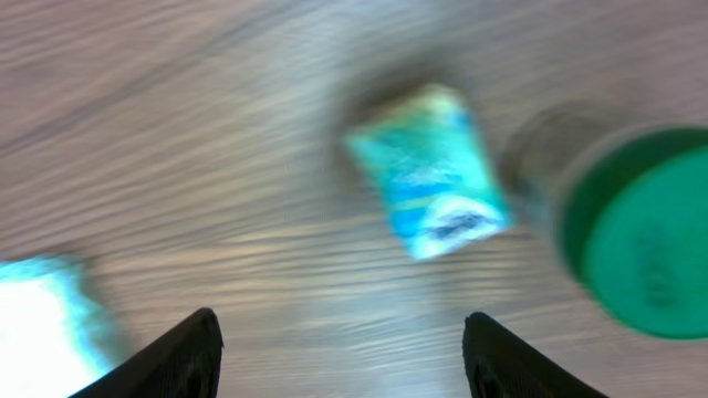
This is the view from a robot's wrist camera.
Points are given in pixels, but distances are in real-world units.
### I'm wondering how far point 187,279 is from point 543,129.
Approx. 8.7 in

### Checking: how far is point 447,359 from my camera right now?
Approx. 9.2 in

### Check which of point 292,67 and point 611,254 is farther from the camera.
Point 292,67

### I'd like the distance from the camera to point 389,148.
Approx. 6.1 in

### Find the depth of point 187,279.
Approx. 8.9 in

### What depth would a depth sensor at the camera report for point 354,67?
Approx. 6.8 in

